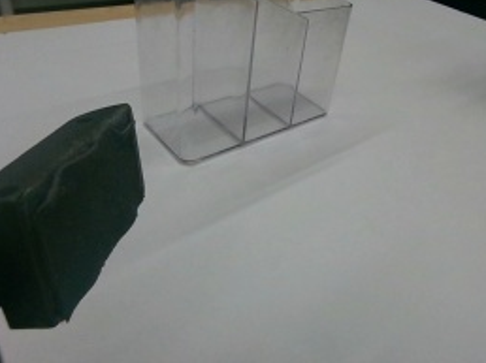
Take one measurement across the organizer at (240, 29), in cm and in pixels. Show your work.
Physical size ≈ 13.2 cm
Edge pixels: (140, 63), (340, 59)
Apparent size = sqrt((340 - 140)^2 + (63 - 59)^2) = 200 px
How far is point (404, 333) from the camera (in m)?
0.175
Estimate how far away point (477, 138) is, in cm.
32.7
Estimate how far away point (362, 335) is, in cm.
17.1
